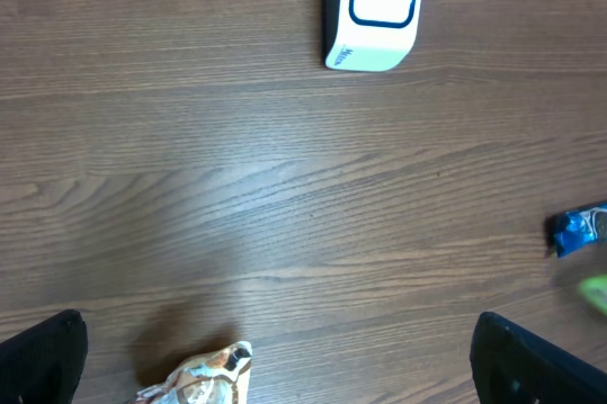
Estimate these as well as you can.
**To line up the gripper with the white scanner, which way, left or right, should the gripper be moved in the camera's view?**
right

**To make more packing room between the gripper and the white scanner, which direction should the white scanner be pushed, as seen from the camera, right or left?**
right

